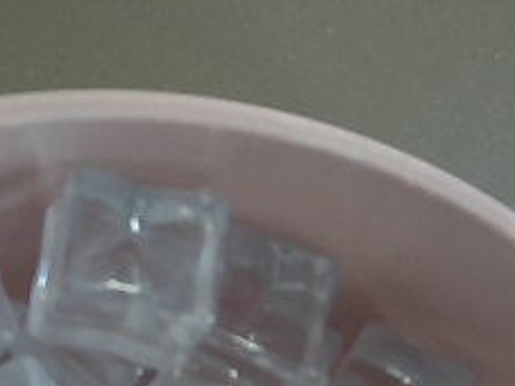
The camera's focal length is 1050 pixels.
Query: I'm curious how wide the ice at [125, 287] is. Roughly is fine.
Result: 1 inch.
